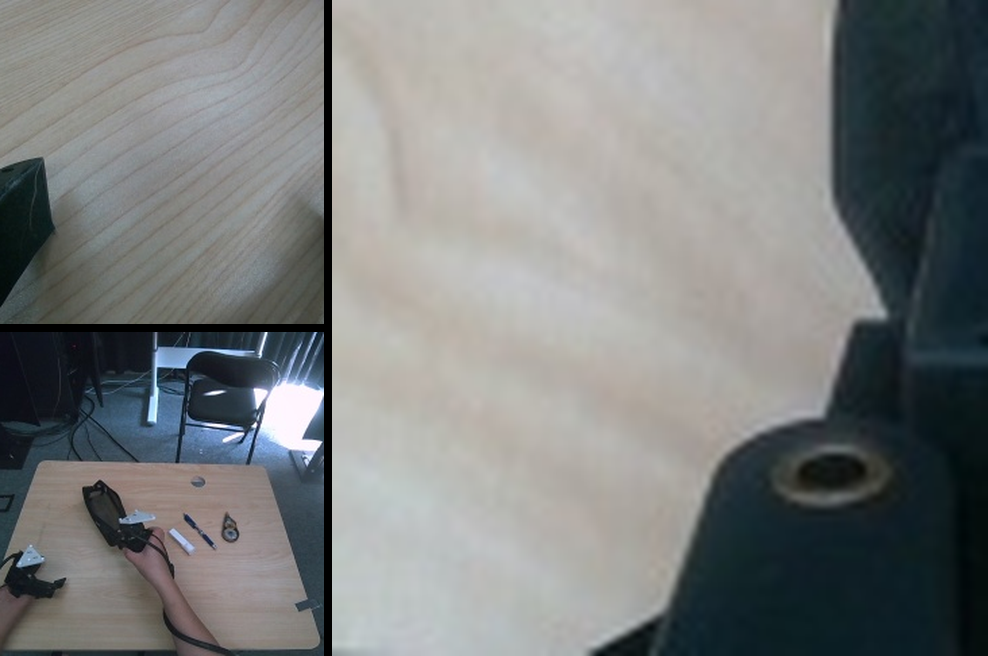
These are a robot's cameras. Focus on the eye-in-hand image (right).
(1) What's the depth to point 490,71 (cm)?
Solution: 21.8 centimetres.
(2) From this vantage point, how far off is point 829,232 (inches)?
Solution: 7.3 inches.
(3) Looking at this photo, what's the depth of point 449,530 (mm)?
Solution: 182 millimetres.
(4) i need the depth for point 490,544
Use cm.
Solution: 18.0 centimetres.
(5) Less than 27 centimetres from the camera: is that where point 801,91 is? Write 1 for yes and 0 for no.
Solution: 1
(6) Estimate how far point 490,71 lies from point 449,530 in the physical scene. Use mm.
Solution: 69 millimetres.
